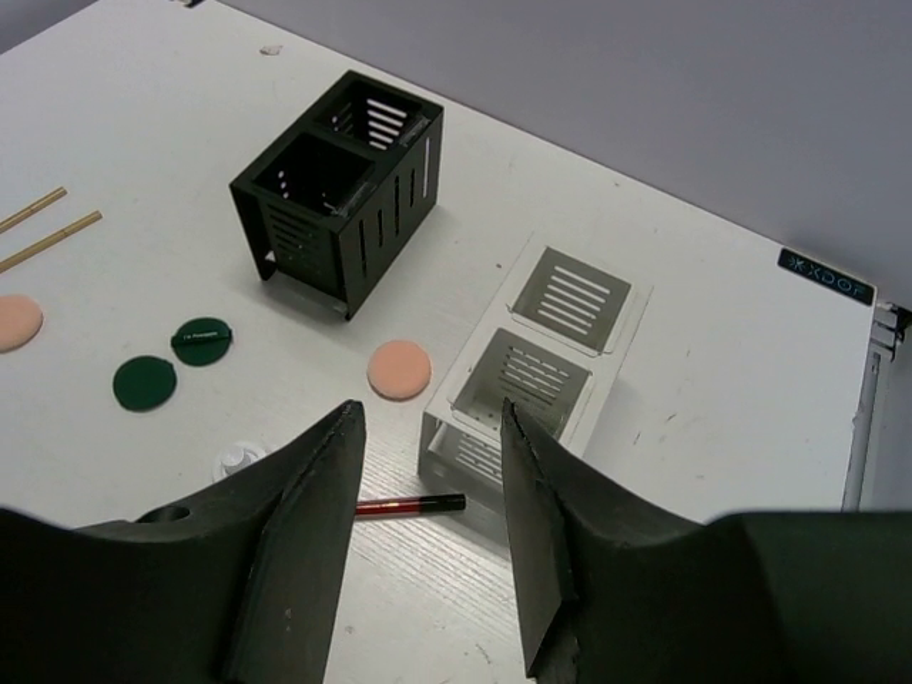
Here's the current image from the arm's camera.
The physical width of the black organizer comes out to 16.3 cm.
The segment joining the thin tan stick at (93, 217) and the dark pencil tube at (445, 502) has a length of 48.2 cm.
